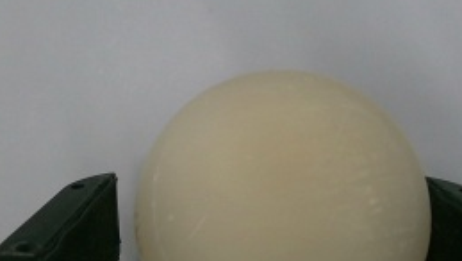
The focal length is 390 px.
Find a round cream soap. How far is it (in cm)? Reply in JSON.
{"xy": [282, 217], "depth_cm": 8.2}
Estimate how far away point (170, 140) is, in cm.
9.1
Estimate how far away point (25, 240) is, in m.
0.065
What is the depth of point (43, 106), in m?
0.123
